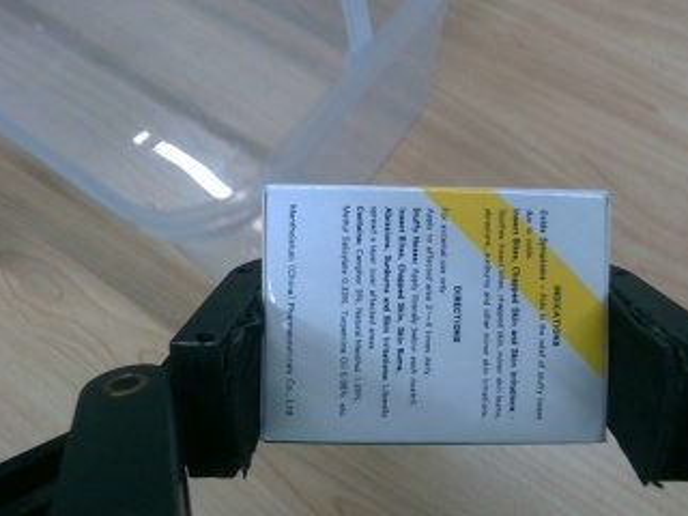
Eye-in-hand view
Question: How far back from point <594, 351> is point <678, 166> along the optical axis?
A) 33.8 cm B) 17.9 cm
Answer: B

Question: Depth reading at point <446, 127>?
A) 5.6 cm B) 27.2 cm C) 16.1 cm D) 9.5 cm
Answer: B

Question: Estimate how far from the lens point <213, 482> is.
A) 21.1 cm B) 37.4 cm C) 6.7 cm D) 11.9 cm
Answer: A

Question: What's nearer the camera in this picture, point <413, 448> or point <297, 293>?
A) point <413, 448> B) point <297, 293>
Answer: B

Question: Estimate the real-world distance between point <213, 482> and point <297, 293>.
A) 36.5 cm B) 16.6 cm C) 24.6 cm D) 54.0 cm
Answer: B

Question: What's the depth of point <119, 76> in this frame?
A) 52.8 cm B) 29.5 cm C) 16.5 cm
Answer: B

